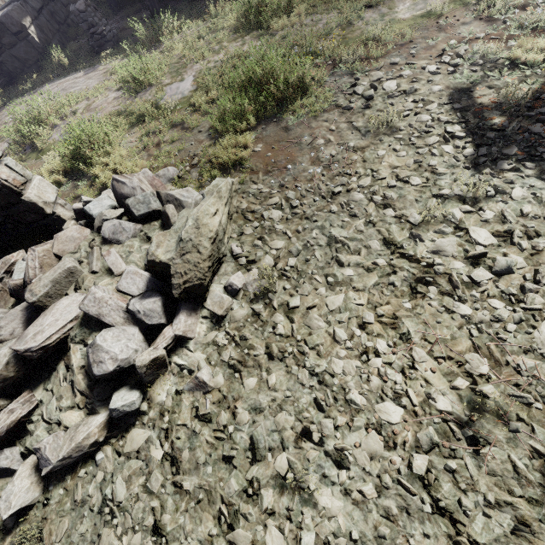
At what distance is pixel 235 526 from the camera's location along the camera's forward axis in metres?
2.53

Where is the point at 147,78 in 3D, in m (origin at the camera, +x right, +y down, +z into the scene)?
(-3.13, -4.85, 6.83)

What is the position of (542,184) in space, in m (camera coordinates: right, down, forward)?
(3.17, -1.04, 3.20)

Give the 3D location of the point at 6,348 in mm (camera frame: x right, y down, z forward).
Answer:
(-3260, 926, 3346)

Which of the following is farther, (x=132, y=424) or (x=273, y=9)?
(x=273, y=9)

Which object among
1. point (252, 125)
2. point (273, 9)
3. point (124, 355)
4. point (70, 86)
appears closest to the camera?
point (124, 355)

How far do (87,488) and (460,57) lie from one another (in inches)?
317

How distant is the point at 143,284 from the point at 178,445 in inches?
75.4

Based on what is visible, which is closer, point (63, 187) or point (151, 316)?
point (151, 316)

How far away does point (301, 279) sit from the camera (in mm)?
3416

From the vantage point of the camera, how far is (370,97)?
4657 millimetres

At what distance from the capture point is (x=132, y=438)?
10.2 ft

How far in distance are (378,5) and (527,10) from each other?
2.83 m

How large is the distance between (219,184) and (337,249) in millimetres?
1850

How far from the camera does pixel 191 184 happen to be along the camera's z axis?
481 cm

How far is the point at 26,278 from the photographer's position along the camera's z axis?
3.73 meters

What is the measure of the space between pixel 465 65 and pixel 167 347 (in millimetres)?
6262

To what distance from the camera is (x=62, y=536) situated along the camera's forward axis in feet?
9.38

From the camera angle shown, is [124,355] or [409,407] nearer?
[409,407]

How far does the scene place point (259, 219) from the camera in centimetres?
405

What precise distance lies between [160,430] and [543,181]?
5.29 m

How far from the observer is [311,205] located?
3938 mm

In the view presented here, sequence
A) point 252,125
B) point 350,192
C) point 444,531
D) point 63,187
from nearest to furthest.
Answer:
point 444,531 → point 350,192 → point 252,125 → point 63,187
